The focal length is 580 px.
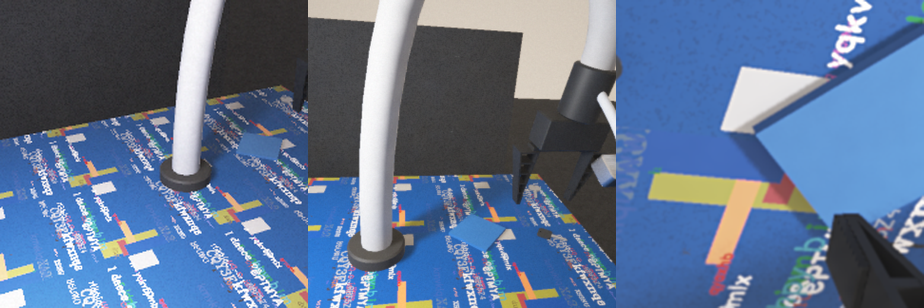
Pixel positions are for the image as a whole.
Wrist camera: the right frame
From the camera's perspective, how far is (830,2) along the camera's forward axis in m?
0.207

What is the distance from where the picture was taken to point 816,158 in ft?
0.804

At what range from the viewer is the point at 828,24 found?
0.212m

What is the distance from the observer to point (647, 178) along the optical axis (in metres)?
0.236

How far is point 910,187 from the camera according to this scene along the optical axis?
0.885 feet

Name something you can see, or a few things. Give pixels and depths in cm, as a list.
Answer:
- tile (883, 129): 24.4 cm

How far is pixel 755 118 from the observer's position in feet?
0.758
